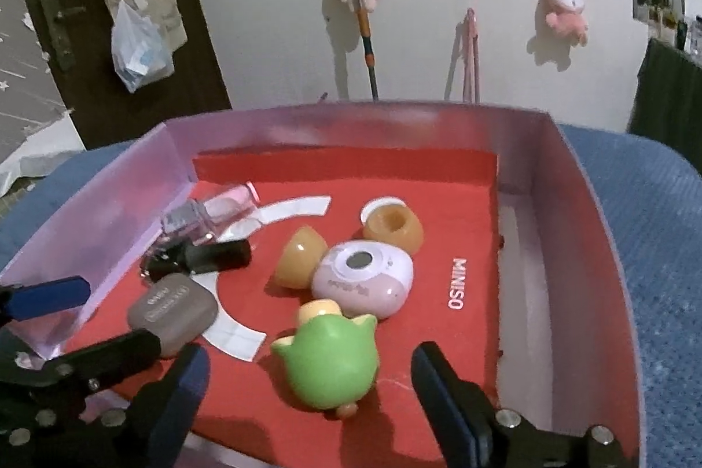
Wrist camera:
the green toy @ (331,356) breadth = 39 mm
